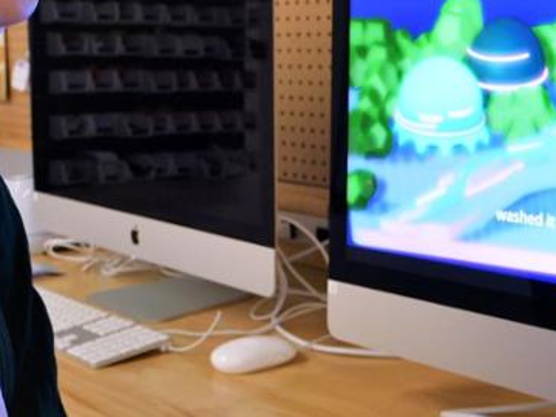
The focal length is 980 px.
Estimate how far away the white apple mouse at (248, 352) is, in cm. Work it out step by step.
Endpoints: (210, 364), (295, 346)
Real size ≈ 10.6 cm
Size in pixels = sqrt((295 - 210)^2 + (364 - 346)^2) = 87 px
Depth = focal length * real size / size in pixels = 980 * 10.6 / 87 = 119.4 cm
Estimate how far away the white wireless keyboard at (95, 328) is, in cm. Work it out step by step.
Endpoints: (40, 294), (168, 342)
Real size ≈ 18.3 cm
Size in pixels = sqrt((168 - 40)^2 + (342 - 294)^2) = 137 px
Depth = focal length * real size / size in pixels = 980 * 18.3 / 137 = 130.9 cm
